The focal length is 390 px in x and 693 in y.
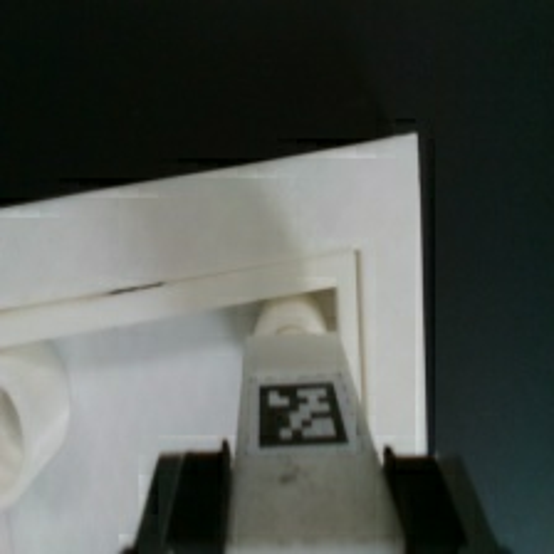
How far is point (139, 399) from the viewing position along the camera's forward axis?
17.0 centimetres

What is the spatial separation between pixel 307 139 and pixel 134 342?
8.8cm

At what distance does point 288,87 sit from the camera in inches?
6.10

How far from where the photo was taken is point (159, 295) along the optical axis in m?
0.14

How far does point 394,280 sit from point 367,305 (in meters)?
0.01

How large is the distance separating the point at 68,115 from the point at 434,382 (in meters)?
0.16

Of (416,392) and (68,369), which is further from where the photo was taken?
(68,369)

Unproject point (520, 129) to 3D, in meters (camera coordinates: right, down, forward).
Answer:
(0.094, -0.032, 0.154)

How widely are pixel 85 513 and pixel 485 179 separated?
0.19 m

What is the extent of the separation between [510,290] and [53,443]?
0.627 feet

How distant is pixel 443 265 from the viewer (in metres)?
0.16

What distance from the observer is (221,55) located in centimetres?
15.5

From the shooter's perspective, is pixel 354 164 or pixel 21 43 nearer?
pixel 354 164

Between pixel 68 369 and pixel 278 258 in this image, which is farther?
pixel 68 369

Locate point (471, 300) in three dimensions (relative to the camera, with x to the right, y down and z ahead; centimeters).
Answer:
(7.8, 0.6, 16.1)

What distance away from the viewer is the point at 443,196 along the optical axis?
6.19 inches

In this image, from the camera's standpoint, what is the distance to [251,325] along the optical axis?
0.541 ft

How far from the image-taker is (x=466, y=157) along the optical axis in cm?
15.5

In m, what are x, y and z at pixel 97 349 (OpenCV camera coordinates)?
(-0.079, 0.019, 0.168)

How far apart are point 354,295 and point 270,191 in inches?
1.39

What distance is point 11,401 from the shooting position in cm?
15.2
